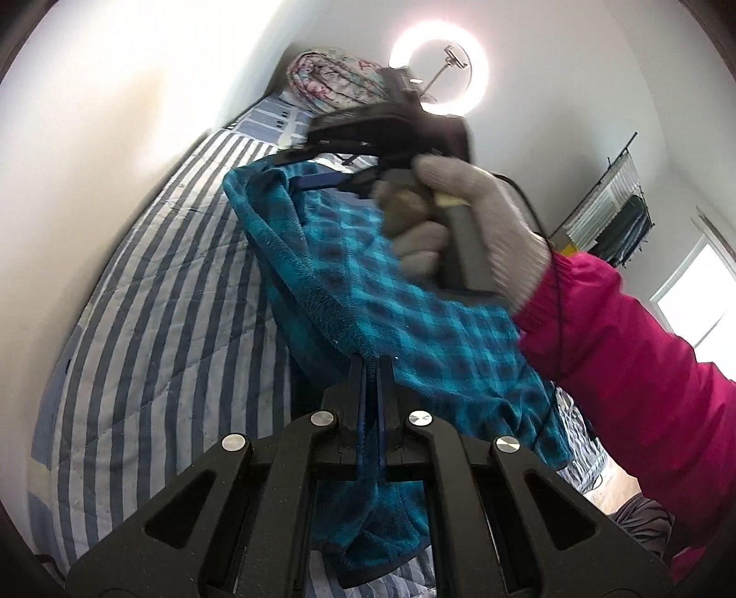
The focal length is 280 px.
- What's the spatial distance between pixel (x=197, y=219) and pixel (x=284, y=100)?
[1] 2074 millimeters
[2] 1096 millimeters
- 2
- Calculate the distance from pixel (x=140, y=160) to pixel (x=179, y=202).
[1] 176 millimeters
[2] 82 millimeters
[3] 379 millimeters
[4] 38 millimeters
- 2
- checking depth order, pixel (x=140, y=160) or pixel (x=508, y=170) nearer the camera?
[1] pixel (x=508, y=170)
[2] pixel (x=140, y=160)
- 2
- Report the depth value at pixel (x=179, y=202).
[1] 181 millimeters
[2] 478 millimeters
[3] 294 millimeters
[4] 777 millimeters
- 3
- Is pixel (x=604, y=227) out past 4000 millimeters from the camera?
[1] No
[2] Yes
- 1
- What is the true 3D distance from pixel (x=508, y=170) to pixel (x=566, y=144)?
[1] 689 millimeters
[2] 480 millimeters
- 1
